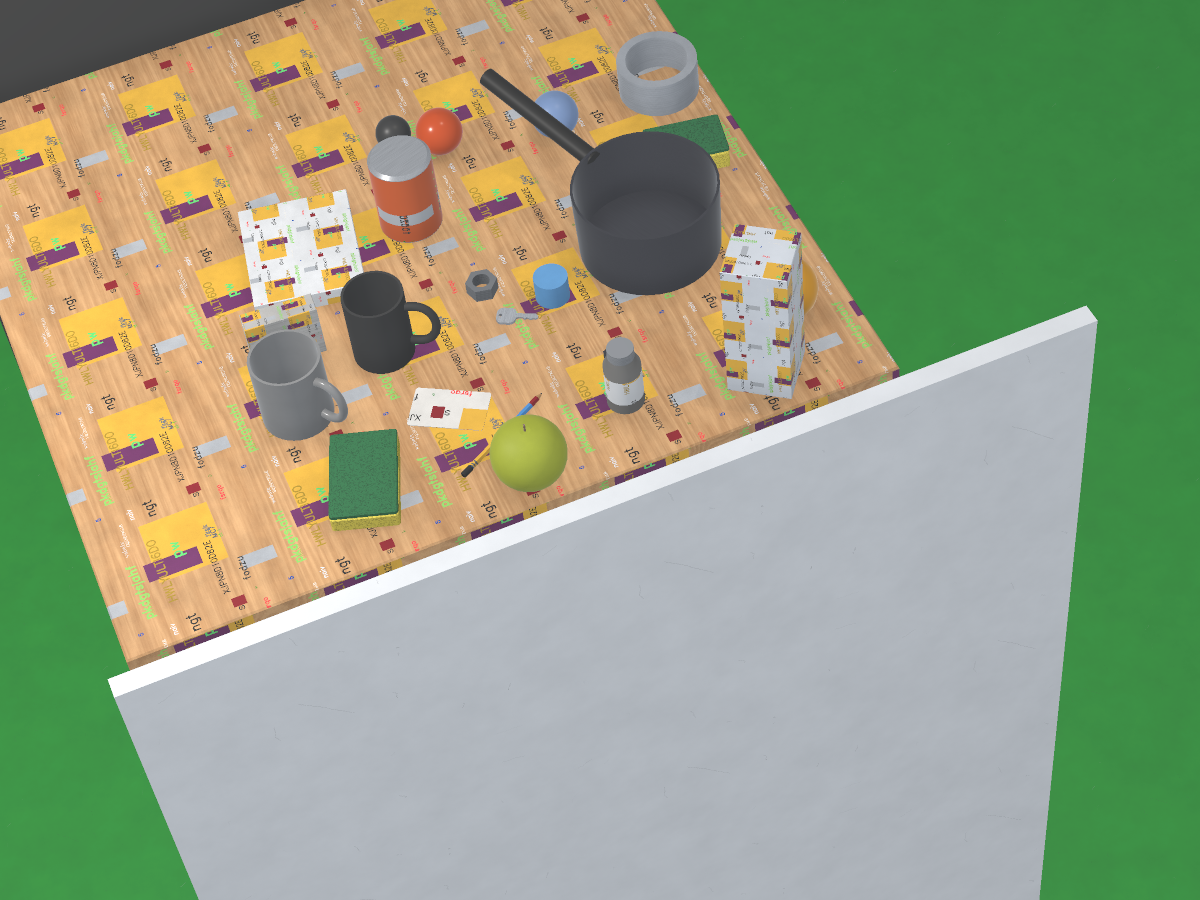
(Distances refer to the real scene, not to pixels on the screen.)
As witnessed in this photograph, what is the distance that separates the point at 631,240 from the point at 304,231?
40.8 centimetres

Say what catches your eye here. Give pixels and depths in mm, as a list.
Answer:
- pot (635, 202): 3034 mm
- mug (293, 385): 2786 mm

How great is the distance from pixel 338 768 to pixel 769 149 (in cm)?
213.3

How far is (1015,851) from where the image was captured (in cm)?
299.4

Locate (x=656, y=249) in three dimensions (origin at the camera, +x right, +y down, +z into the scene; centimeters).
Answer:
(6.3, -22.3, 288.5)

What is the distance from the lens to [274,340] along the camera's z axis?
111.74 inches

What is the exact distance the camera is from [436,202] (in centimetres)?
300.8

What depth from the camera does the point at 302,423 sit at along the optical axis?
283.5 cm

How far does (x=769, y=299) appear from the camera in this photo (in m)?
2.714

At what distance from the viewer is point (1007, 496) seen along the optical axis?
2.442 meters

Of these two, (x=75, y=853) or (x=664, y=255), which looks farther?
(x=75, y=853)

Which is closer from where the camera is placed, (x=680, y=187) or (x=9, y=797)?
(x=680, y=187)

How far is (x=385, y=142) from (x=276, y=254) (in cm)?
18.2

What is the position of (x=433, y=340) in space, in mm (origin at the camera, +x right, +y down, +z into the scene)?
(-186, -122, 2897)

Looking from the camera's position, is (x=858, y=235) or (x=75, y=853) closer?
(x=75, y=853)

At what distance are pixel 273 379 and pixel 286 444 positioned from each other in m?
0.078

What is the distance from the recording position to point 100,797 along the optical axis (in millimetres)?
3577

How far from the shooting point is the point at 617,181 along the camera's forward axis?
302.2cm
